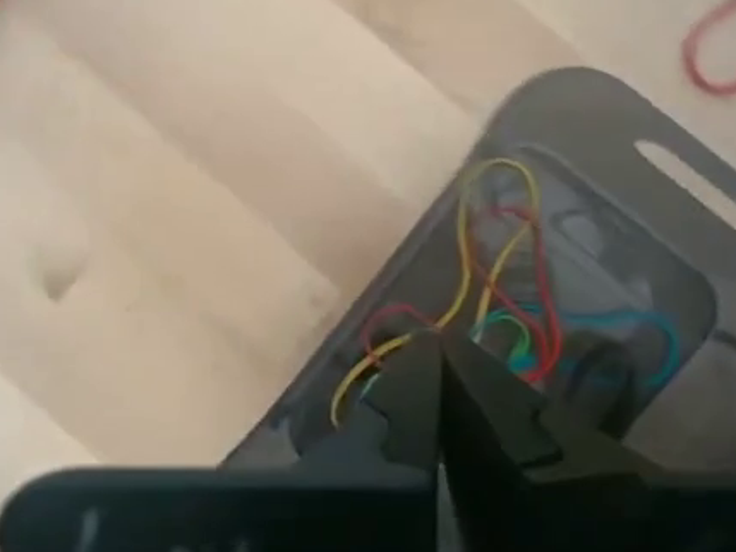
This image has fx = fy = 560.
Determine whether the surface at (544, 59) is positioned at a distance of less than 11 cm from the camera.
no

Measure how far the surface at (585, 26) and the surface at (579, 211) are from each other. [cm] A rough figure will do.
7 cm

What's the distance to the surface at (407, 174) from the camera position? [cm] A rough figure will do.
24 cm

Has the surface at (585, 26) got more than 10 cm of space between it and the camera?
yes

